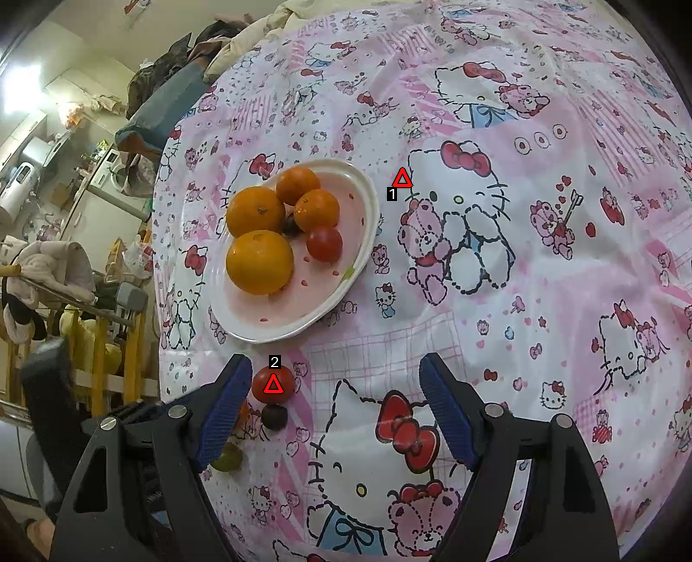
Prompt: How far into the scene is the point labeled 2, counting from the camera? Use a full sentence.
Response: The z-distance from the camera to the point labeled 2 is 19.5 centimetres.

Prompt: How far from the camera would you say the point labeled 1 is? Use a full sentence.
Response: The point labeled 1 lies at roughly 21.3 centimetres from the camera.

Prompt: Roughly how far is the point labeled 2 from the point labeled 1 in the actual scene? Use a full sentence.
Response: The segment joining the point labeled 2 and the point labeled 1 has a length of 20.1 centimetres.

